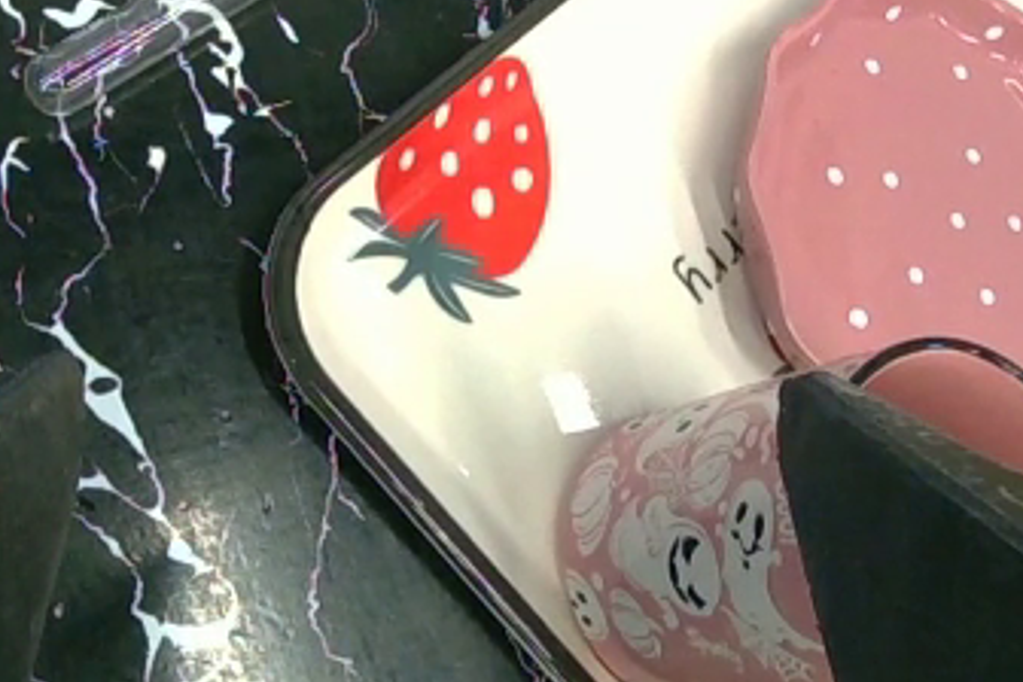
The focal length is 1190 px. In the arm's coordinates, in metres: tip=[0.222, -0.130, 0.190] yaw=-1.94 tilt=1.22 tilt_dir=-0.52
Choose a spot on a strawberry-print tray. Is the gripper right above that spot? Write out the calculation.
Strawberry-print tray: at (513, 278)
Spot straight below the gripper: (172, 512)
Error right in the image ≈ 0.096 m
Error up in the image ≈ 0.075 m
Image right, in the arm's axes = (cos(yaw), sin(yaw)) = (cos(-1.94), sin(-1.94)) = (-0.361, -0.933)
Image up, in the arm's axes = (-sin(yaw), cos(yaw)) = (0.933, -0.361)
Move = error right × image right + error up × image up = 0.096 × (-0.361, -0.933) + 0.075 × (0.933, -0.361) = (0.035, -0.117) m
Goal = tip + move = (0.222, -0.130) + (0.035, -0.117) = (0.257, -0.247) m
Distance to move = √(0.035² + (-0.117)²) = 0.122 m
Lined up (within 0.02 m)? 0.122 ≥ 0.02, so no
